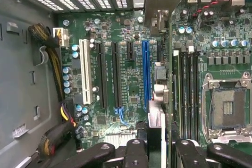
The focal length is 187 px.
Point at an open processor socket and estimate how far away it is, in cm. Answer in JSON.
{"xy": [229, 107], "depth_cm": 26.8}
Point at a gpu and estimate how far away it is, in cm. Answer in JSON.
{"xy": [156, 131], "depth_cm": 12.1}
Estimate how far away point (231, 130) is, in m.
0.268
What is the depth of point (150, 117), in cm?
12.9
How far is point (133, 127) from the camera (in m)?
0.262
